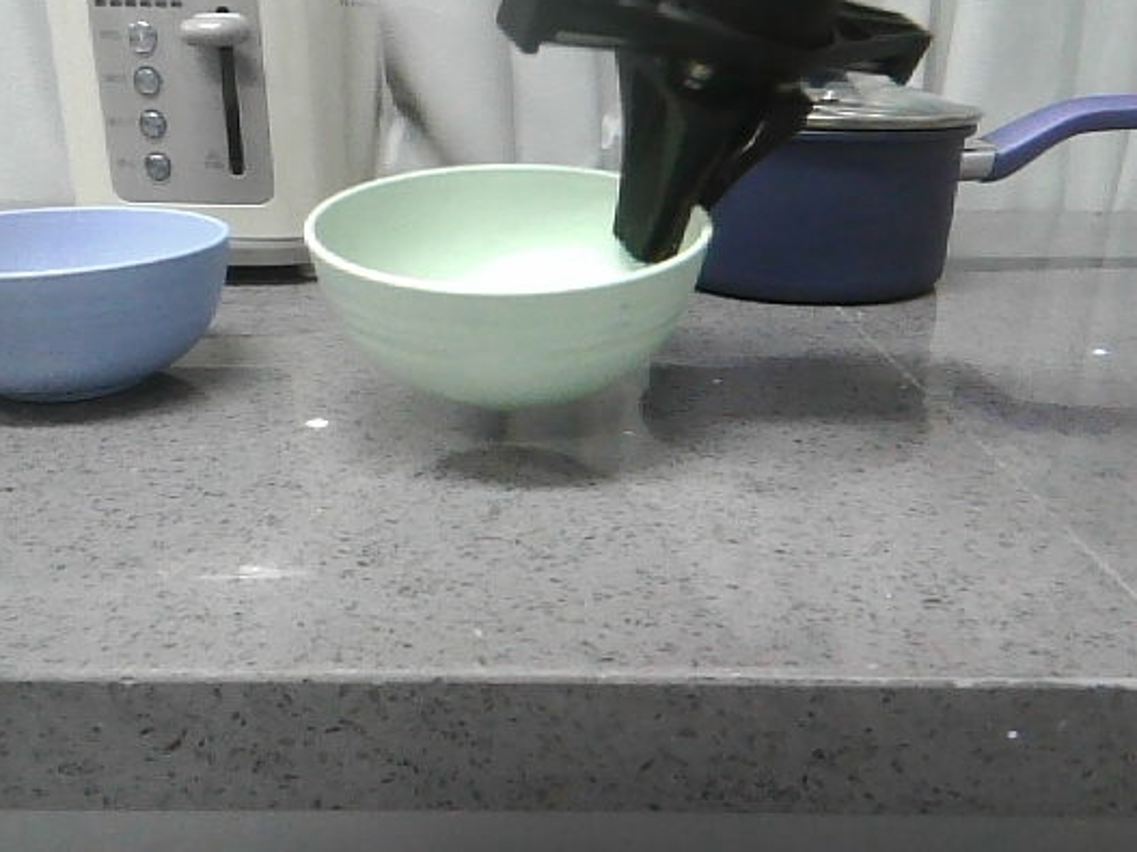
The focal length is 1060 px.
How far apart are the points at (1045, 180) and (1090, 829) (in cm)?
69.8
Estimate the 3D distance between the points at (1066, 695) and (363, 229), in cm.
27.9
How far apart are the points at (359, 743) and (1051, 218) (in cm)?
80.5
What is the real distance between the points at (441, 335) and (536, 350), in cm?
2.8
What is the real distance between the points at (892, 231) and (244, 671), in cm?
42.2
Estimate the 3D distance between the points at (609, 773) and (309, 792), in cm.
7.2
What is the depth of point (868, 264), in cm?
53.7
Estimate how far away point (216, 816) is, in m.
0.283
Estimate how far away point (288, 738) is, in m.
0.250
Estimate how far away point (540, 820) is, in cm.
28.3
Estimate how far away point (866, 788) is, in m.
0.255
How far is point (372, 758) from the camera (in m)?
0.252
